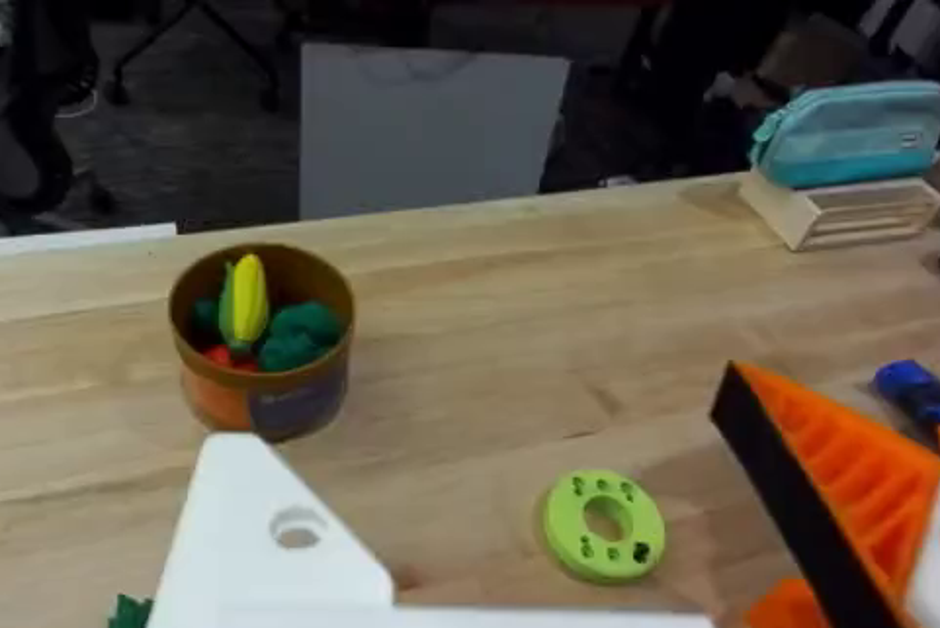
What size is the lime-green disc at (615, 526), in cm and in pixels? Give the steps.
Real size ≈ 9.0 cm
Edge pixels: (544, 526), (663, 526)
Size in the image = 663 - 544 = 119 px
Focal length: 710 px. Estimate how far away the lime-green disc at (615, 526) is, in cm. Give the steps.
Depth = focal length · real size / size in the image = 710 · 9.0 / 119 = 53.7 cm
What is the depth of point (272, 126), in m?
2.401
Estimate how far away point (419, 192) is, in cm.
182.2
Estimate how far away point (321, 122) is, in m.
1.666
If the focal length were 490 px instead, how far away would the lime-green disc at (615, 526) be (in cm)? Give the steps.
Depth = focal length · real size / size in the image = 490 · 9.0 / 119 = 37.1 cm
